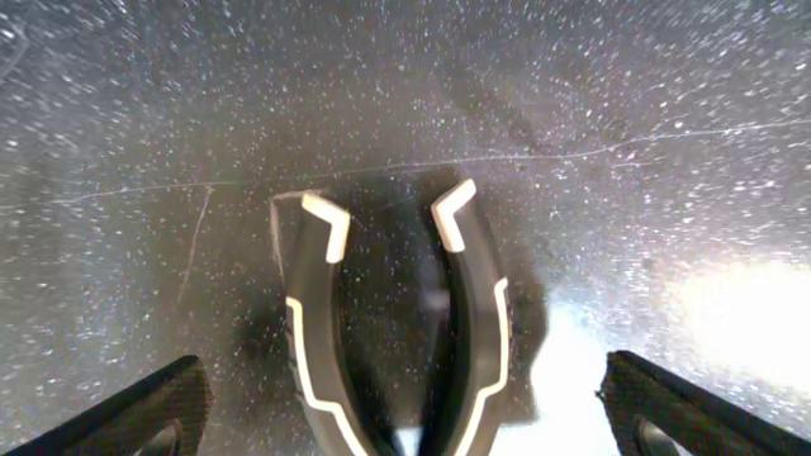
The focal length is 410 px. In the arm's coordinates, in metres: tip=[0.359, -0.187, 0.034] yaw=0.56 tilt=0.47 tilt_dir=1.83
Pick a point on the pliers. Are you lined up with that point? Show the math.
Pliers: pixel (338, 423)
Spot straight below the gripper: (392, 356)
Gap right in the image ~ -0.014 m
Gap up in the image ~ -0.011 m
Image right, in the arm's axes = (cos(yaw), sin(yaw)) = (cos(0.56), sin(0.56)) = (0.847, 0.531)
Image up, in the arm's axes = (-sin(yaw), cos(yaw)) = (-0.531, 0.847)
Move = gap right * image right + gap up * image up = -0.014 * (0.847, 0.531) + (-0.011) * (-0.531, 0.847) = (-0.006, -0.017) m
New position = tip + move = (0.359, -0.187) + (-0.006, -0.017) = (0.353, -0.204) m
Distance to move = sqrt((-0.006)**2 + (-0.017)**2) = 0.018 m
Lined up (within 0.02 m)? 0.018 < 0.02, so yes
